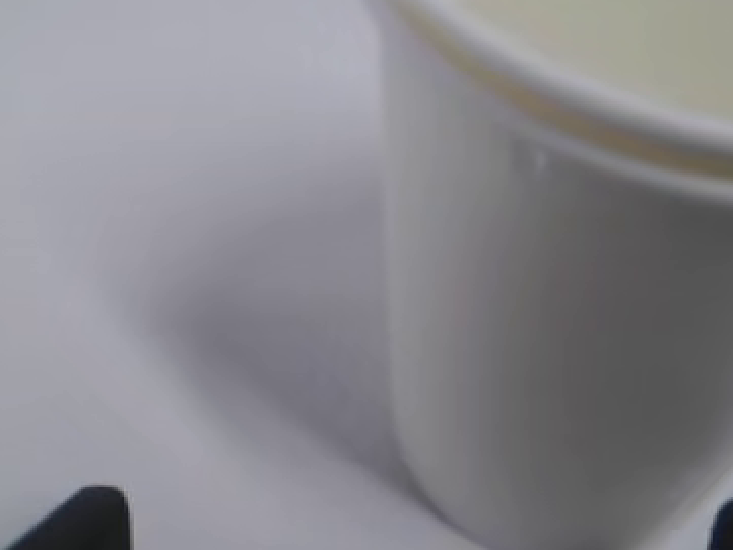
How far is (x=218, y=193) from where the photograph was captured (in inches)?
7.34

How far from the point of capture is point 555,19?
0.136 m

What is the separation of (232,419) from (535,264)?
2.46 inches

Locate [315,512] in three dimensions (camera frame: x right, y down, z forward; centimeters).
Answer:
(-0.7, 3.3, 14.1)

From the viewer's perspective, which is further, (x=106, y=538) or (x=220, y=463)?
(x=220, y=463)

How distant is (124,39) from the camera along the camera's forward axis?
219 millimetres

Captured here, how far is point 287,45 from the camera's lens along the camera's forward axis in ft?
0.730

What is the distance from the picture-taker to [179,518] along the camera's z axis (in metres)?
0.139

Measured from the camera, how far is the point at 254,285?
6.72 inches

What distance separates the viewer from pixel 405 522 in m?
0.140

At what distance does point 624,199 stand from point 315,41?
0.144 meters

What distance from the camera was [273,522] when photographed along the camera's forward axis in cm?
13.9

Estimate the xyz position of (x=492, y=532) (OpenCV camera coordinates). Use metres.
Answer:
(0.018, 0.036, 0.139)

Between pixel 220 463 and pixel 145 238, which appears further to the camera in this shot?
pixel 145 238

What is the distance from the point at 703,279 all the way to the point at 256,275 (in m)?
0.091

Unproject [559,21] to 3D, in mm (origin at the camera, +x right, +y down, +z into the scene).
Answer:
(26, -35, 136)

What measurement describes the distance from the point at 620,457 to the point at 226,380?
2.47 inches

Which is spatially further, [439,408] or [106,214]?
[106,214]

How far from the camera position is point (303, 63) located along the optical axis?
218 mm

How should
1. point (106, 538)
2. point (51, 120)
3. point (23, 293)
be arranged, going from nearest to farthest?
point (106, 538)
point (23, 293)
point (51, 120)

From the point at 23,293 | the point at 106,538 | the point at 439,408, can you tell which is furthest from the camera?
the point at 23,293

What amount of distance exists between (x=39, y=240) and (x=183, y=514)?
2.39 inches

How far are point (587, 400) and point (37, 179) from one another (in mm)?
114
